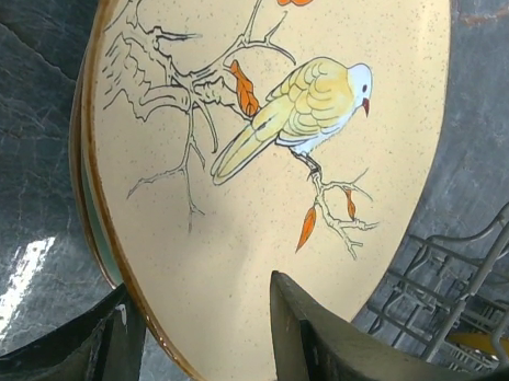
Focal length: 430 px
> Should the gripper move right or left so that it ends up farther from the wider pale plate @ x=264, y=101?
Left.
> Tell me: does a rightward step of the gripper take it away from the bird @ x=310, y=106?
No.
